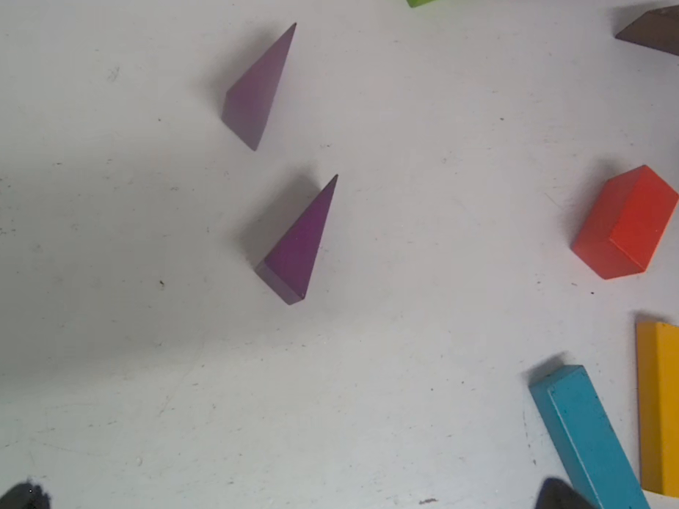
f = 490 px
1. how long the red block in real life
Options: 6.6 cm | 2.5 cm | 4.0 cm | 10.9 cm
6.6 cm
